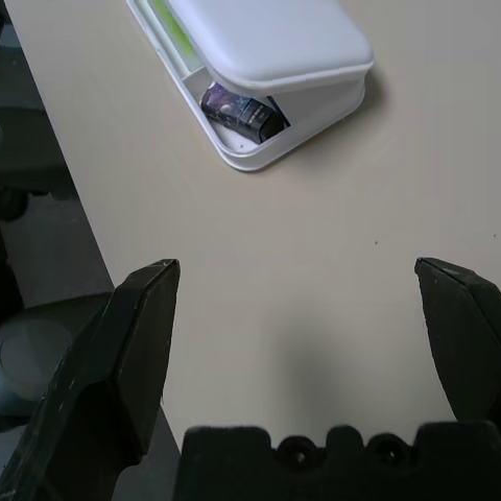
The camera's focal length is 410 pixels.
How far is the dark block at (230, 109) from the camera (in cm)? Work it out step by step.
True span ≈ 4.6 cm
Edge pixels: (204, 96), (278, 133)
Apparent span = sqrt((278 - 204)^2 + (133 - 96)^2) = 83 px
Distance from the camera = focal length * true span / apparent span = 410 * 4.6 / 83 = 22.7 cm
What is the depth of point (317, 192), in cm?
20.9
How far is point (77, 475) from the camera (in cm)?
6.8
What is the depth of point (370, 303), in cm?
19.1
